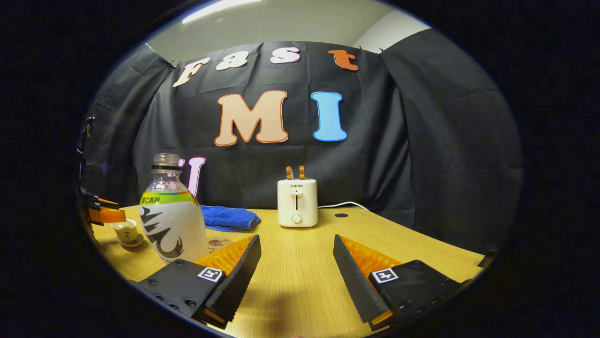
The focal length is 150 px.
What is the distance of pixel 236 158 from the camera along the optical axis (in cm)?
72.1

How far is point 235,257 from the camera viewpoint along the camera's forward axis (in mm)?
95

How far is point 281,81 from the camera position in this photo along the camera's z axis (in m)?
0.702

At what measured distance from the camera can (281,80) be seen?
2.306 feet

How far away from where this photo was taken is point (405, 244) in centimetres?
27.5

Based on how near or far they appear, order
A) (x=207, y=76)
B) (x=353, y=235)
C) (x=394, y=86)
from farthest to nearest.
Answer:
1. (x=394, y=86)
2. (x=207, y=76)
3. (x=353, y=235)

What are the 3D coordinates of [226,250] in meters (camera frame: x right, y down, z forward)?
(-0.066, 0.078, 0.104)

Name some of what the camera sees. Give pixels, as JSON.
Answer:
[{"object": "bottle", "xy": [170, 216]}, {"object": "teacup", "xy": [126, 232]}]

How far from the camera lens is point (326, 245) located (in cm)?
34.2

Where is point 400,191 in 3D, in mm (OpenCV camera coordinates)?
(649, 141, 808)

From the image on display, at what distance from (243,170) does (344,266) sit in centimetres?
72.1

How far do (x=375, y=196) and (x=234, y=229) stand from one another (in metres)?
0.770

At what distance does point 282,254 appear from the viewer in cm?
29.9

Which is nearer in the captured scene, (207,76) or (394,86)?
(207,76)

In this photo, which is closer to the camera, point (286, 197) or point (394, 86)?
point (286, 197)

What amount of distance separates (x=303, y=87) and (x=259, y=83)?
0.822 ft

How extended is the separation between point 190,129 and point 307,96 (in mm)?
726

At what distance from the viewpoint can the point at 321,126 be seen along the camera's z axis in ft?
2.454
